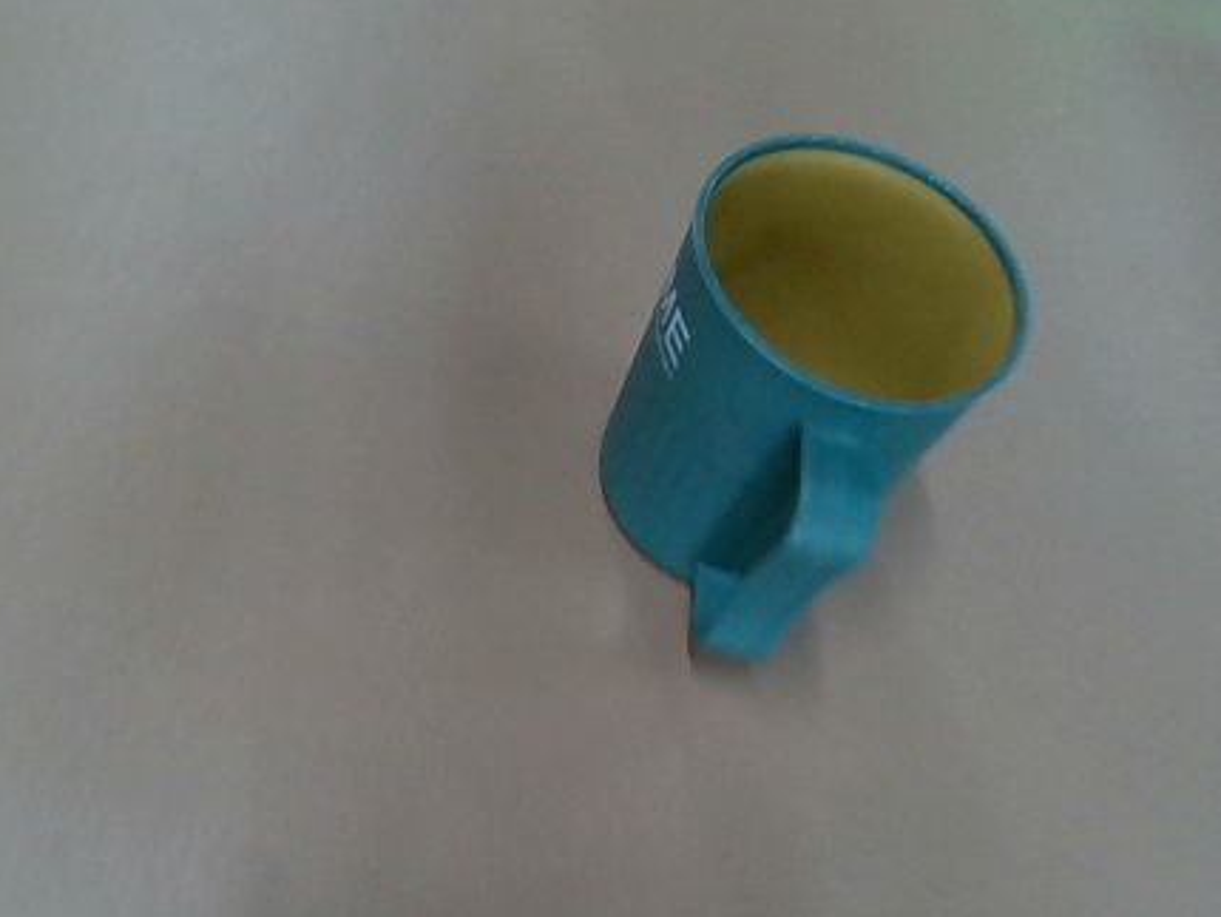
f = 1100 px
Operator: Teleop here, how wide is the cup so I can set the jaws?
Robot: ~6.9 centimetres.
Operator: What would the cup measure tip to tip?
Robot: ~11.7 centimetres.
